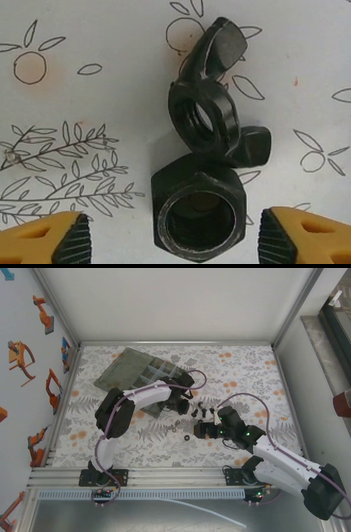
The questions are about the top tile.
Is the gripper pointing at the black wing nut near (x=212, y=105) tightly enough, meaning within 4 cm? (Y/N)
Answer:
Y.
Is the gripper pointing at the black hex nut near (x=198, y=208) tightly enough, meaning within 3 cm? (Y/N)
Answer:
Y.
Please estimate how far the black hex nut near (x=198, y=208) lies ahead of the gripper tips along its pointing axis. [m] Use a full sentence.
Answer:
Measured along the approach axis, the fingertips are short of the black hex nut near (x=198, y=208) by 0.020 m.
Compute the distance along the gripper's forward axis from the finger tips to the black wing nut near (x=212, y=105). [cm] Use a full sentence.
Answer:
The forward distance from the fingertips along the approach axis to the black wing nut near (x=212, y=105) is 1.1 cm.
